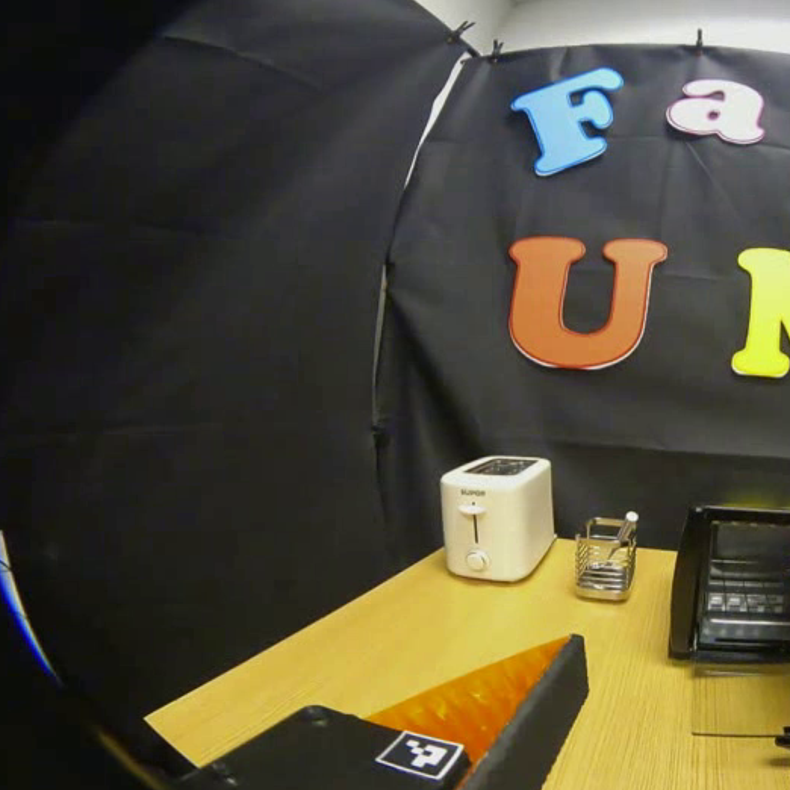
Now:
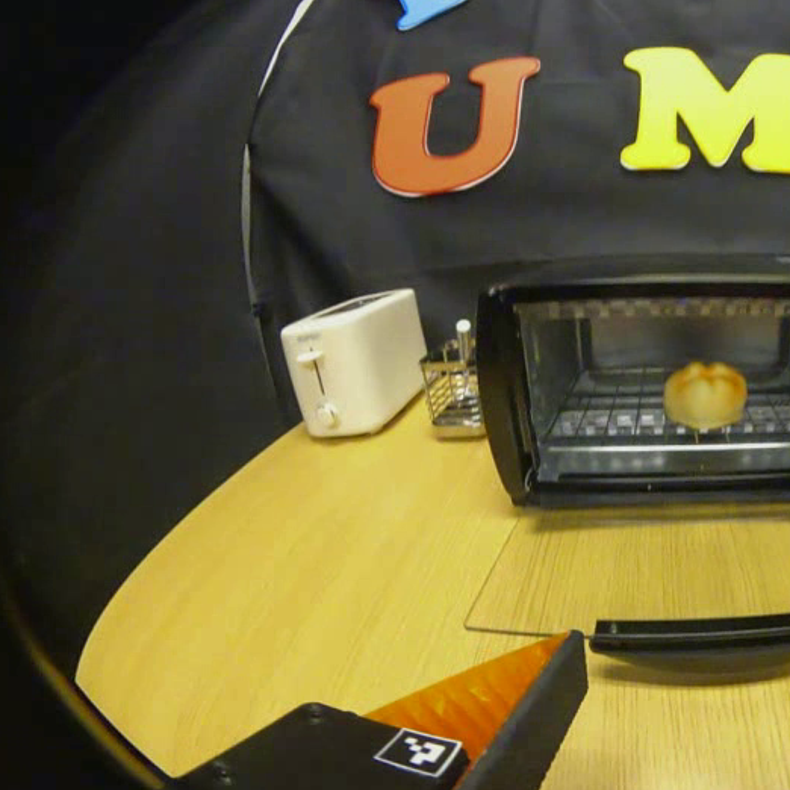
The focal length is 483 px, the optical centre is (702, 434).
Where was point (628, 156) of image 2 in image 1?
[738, 361]
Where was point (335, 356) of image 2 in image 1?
[495, 513]
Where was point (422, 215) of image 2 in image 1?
[552, 385]
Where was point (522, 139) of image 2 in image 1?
[649, 329]
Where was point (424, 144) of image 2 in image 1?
[560, 315]
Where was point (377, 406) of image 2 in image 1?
[522, 560]
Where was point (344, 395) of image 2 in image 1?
[495, 546]
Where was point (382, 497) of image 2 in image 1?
[542, 640]
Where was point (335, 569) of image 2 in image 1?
hidden
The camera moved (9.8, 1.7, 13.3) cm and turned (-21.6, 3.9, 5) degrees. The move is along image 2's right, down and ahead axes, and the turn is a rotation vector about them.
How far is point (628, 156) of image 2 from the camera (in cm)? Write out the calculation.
Same point in image 1: (738, 361)
Lens distortion: too large to triangulate
Estimated depth ≈ 61.2 cm
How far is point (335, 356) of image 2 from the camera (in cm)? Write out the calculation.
Same point in image 1: (495, 513)
Lens distortion: too large to triangulate
Estimated depth ≈ 39.7 cm
